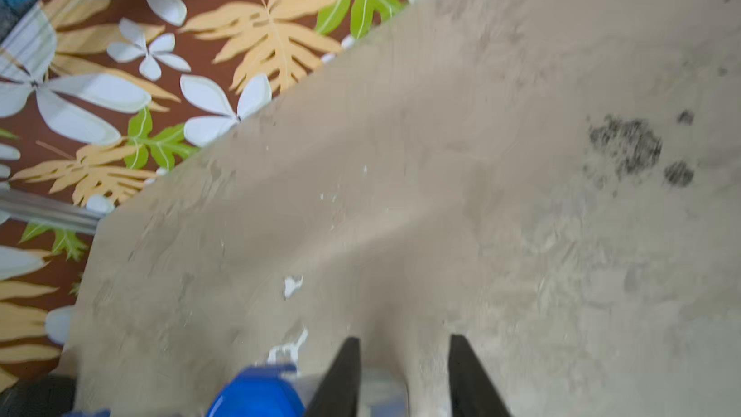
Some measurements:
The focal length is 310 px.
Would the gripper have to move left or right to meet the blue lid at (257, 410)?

Left

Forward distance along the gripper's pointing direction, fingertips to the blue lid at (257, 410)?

37 mm

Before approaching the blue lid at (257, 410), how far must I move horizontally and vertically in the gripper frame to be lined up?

83 mm left, 98 mm down

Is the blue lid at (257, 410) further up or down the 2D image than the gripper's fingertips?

Down

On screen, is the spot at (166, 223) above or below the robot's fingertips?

Above

